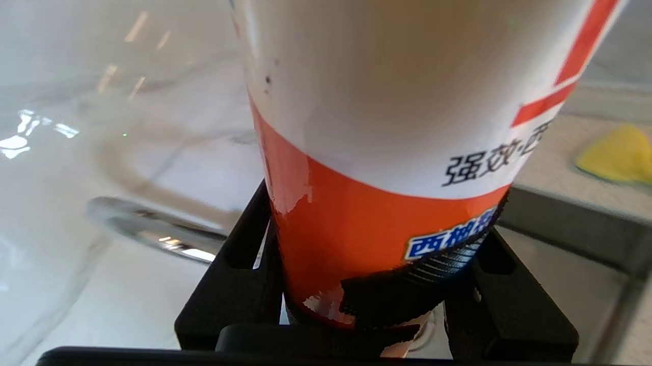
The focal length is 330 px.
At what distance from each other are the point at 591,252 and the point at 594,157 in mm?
205

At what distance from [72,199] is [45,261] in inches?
3.48

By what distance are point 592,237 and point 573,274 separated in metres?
0.119

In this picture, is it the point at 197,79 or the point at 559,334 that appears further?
the point at 197,79

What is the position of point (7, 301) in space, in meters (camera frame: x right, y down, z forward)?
(-0.399, 0.143, 0.410)

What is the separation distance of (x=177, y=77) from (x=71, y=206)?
214 mm

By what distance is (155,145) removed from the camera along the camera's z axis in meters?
0.456

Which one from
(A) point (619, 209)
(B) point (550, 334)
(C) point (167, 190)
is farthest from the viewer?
(C) point (167, 190)

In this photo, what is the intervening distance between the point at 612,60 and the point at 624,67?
1.5cm

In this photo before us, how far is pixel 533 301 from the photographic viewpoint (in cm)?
7.9

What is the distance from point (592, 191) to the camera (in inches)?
14.76

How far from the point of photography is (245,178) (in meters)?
0.539

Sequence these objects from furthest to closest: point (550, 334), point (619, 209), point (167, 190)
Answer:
point (167, 190) > point (619, 209) > point (550, 334)

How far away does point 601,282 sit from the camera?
0.506 meters

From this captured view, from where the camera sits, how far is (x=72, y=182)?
1.338ft

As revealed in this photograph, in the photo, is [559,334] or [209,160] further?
[209,160]

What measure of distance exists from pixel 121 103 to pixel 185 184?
138 millimetres

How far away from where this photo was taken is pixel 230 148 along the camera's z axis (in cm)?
51.9

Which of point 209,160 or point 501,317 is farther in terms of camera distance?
point 209,160

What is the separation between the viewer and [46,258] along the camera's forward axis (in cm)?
41.9

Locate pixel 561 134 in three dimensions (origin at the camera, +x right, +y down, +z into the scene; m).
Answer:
(0.297, -0.067, 0.418)

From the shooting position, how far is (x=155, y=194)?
1.544 feet

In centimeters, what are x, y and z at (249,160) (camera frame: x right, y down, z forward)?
(-12.6, -4.4, 54.0)
